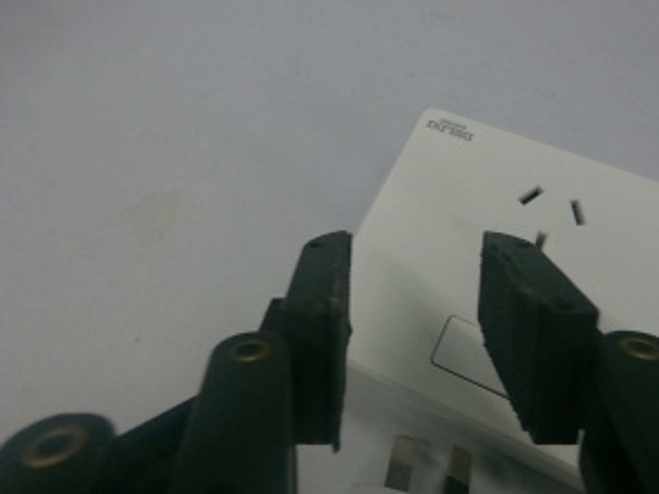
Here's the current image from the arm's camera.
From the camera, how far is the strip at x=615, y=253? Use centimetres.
12.6 cm
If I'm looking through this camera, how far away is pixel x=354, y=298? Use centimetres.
13.3 cm
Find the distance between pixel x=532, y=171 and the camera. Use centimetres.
14.0 cm
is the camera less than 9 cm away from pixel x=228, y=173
no
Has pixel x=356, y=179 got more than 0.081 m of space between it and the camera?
yes
